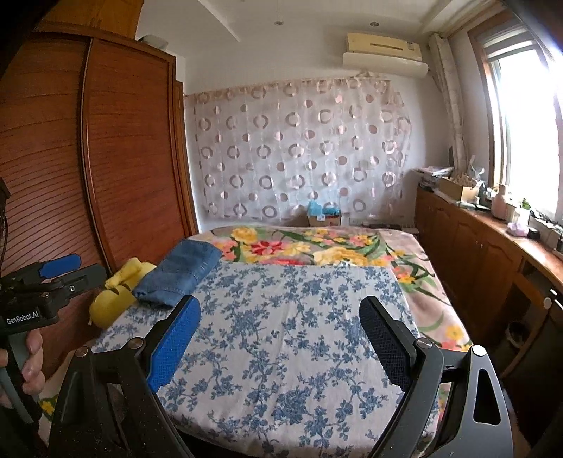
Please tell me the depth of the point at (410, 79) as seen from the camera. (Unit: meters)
1.463

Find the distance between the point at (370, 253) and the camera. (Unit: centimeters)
121.5

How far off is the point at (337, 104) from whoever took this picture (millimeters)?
1735

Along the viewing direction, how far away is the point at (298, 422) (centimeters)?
25.5

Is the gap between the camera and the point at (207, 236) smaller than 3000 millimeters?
yes

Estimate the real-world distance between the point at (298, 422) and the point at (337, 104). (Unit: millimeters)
2210

